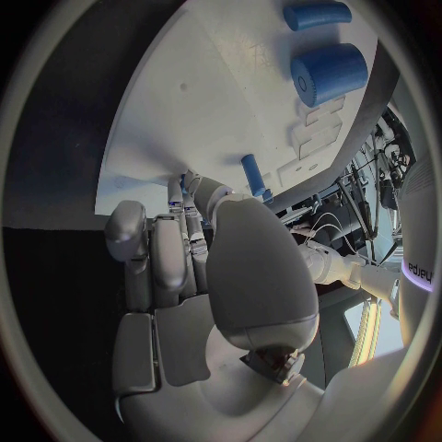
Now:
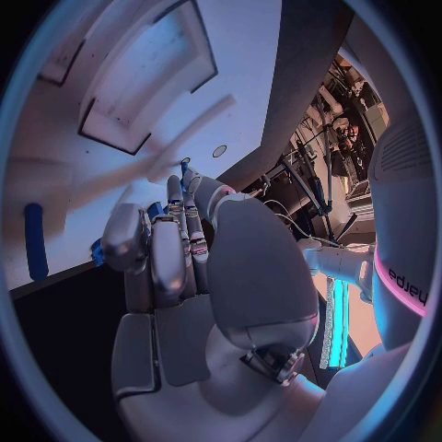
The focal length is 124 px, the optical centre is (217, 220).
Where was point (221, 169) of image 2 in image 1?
[304, 179]
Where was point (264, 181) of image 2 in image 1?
[315, 200]
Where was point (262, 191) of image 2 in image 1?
[313, 209]
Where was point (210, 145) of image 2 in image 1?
[311, 163]
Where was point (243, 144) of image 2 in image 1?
[322, 165]
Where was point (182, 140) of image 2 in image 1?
[305, 157]
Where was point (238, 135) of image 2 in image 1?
[323, 160]
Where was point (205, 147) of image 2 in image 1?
[309, 164]
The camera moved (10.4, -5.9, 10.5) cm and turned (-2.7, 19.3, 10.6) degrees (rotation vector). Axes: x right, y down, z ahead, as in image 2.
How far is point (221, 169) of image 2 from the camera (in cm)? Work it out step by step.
Same point in image 1: (304, 179)
Lens distortion: too large to triangulate
Depth by eye ≈ 23.2 cm
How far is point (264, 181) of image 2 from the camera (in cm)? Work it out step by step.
Same point in image 1: (315, 200)
Lens distortion: too large to triangulate
Depth by eye ≈ 130.1 cm
